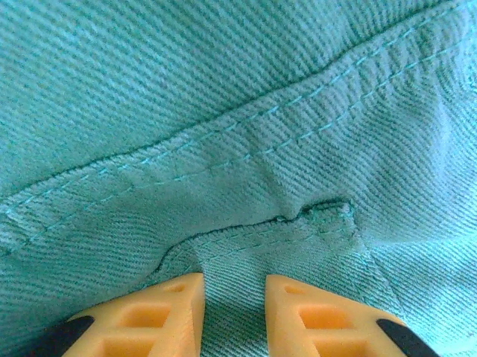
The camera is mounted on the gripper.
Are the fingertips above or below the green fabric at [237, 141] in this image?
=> below
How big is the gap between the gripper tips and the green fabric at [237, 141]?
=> 5.4 cm
